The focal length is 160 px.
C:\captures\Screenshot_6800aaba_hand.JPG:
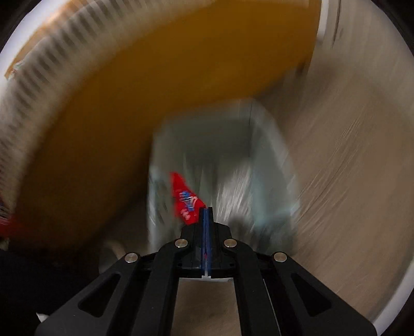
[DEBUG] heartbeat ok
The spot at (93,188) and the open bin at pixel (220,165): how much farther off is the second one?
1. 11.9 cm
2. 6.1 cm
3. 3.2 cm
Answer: 1. 11.9 cm
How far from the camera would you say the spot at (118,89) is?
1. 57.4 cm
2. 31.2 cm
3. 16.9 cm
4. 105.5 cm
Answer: 3. 16.9 cm
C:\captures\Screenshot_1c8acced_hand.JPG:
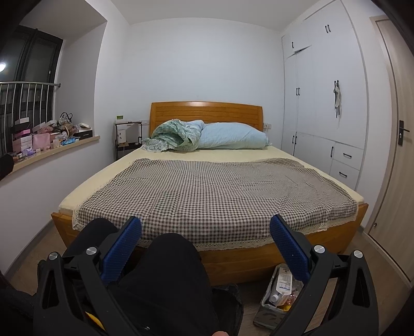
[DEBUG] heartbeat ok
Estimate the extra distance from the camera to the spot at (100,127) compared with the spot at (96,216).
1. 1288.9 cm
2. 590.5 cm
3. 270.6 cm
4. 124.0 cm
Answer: 4. 124.0 cm
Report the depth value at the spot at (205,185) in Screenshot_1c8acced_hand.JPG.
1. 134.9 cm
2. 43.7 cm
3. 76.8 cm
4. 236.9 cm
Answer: 3. 76.8 cm
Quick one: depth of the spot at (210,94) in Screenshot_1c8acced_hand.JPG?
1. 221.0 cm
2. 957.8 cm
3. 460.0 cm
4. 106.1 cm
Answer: 1. 221.0 cm
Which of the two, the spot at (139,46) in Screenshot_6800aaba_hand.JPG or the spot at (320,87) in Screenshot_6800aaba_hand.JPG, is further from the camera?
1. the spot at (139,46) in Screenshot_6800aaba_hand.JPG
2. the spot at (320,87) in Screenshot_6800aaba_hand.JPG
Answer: 2. the spot at (320,87) in Screenshot_6800aaba_hand.JPG
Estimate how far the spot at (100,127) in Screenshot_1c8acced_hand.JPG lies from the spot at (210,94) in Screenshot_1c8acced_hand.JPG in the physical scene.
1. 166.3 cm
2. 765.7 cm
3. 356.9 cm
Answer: 1. 166.3 cm
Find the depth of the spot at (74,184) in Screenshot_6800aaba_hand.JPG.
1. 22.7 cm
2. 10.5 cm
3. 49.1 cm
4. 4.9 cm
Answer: 1. 22.7 cm
